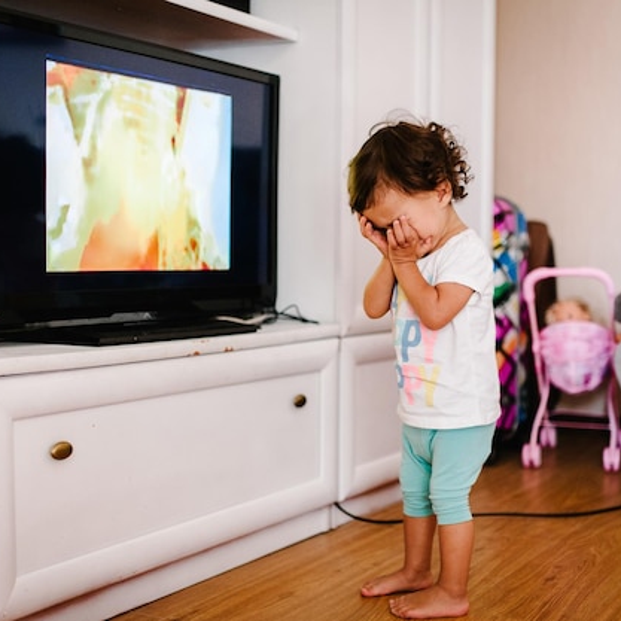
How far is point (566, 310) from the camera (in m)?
3.416
